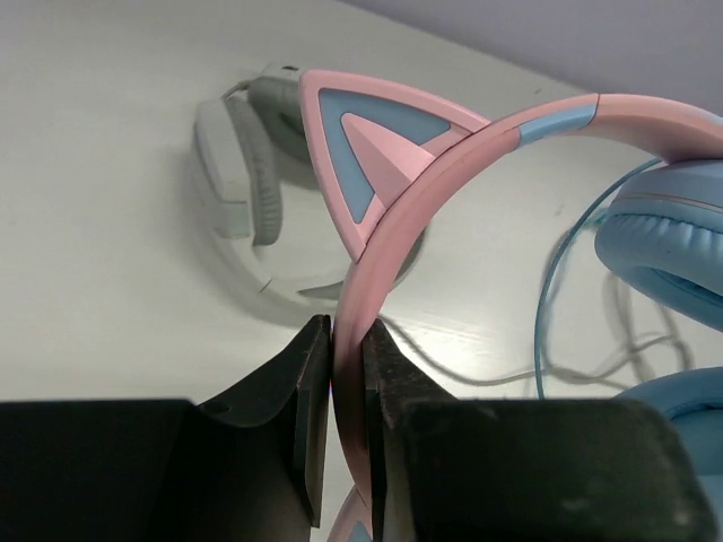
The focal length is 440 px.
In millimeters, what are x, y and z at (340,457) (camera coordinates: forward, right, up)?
(348, -19, -143)

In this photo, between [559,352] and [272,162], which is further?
[559,352]

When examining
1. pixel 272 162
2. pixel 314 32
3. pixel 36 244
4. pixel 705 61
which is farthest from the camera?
pixel 705 61

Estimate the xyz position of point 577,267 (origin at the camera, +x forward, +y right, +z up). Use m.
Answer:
(0.467, 0.226, 0.011)

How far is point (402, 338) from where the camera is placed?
39.0 centimetres

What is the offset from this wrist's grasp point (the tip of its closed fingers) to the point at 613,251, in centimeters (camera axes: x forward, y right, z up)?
(0.1, 9.1, 2.5)

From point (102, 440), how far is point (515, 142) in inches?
4.64

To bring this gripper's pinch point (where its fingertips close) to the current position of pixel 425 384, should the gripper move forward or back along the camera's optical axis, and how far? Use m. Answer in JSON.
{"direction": "back", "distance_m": 0.061}

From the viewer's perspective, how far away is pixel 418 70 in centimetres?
49.3

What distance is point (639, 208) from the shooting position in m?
0.14

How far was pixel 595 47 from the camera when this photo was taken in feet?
1.68

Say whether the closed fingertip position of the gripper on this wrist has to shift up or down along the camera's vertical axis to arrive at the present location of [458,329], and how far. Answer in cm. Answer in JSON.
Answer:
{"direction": "down", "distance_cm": 3.2}

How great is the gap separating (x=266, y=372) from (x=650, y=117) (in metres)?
0.12

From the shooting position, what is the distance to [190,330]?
0.34 meters

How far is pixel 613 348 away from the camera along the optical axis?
44.7cm

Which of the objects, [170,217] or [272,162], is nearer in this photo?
[272,162]

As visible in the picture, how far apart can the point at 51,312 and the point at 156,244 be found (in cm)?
8.8

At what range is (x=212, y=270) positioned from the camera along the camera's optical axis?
0.36 metres

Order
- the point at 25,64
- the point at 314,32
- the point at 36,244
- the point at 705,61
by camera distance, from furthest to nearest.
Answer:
the point at 705,61, the point at 314,32, the point at 25,64, the point at 36,244

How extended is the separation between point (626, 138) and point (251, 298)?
0.973 ft

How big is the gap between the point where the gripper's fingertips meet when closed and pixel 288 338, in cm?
22.5

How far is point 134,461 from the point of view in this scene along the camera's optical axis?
0.03 metres

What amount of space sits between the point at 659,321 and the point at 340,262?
0.35 m

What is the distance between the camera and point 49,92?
14.66 inches

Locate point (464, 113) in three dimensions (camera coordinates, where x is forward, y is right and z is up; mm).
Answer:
(118, 27, 44)

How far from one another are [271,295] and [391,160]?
0.23 meters

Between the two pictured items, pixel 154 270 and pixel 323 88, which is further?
pixel 154 270
